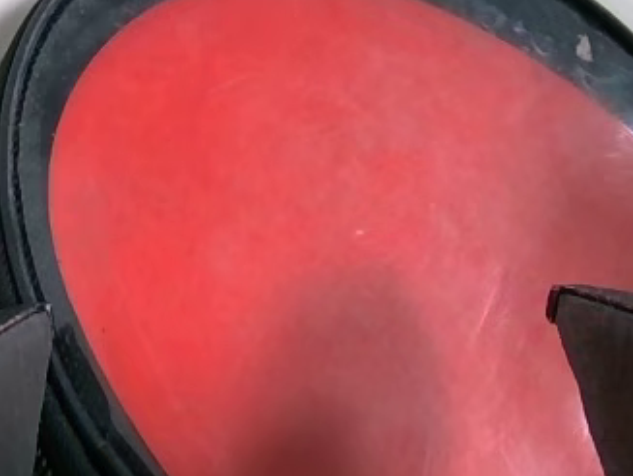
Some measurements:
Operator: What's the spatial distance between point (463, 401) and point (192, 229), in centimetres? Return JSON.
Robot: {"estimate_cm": 5.7}
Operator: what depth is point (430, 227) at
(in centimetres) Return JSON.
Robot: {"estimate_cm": 16.2}
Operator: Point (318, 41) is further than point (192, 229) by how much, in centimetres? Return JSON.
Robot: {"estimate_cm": 4.5}
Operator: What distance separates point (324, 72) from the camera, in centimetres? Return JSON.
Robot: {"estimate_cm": 17.1}
